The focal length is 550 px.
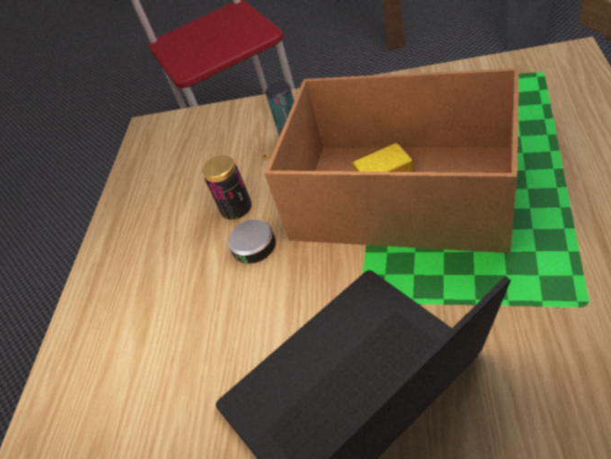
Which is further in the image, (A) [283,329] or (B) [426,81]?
(B) [426,81]

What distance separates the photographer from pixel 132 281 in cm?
103.5

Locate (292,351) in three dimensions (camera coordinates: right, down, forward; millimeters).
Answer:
(-20, 188, 847)

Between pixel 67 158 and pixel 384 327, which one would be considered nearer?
pixel 384 327

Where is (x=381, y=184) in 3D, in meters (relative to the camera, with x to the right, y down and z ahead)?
(0.116, -0.069, 0.849)

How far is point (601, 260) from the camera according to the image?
2.798ft

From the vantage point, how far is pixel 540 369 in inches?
30.00

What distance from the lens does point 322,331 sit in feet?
2.82

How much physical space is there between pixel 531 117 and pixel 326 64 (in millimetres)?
1691

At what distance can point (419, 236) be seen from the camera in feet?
3.02

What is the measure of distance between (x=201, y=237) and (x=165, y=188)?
193 millimetres

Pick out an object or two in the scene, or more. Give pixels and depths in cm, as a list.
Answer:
- laptop (355,374): 79.9 cm
- can (252,241): 98.8 cm
- jar (226,187): 101.7 cm

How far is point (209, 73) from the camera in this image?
194.8 cm

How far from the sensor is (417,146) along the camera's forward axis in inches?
43.40

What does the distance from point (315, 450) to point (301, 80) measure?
6.939 feet

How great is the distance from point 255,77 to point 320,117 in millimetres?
1708

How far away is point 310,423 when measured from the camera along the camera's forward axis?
30.18 inches

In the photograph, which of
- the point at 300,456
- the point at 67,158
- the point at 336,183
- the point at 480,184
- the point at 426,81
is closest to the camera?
the point at 300,456
